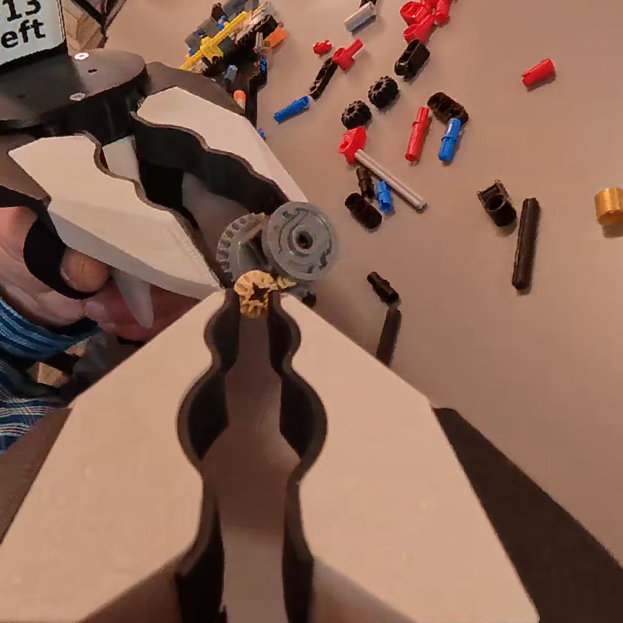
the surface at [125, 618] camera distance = 6.1 centimeters
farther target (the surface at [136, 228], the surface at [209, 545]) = The surface at [136, 228]
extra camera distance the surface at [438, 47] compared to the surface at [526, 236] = 8.4 centimeters
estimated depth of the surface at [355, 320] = 22.5 centimeters
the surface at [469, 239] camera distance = 20.8 centimeters
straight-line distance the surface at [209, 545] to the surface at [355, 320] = 15.9 centimeters
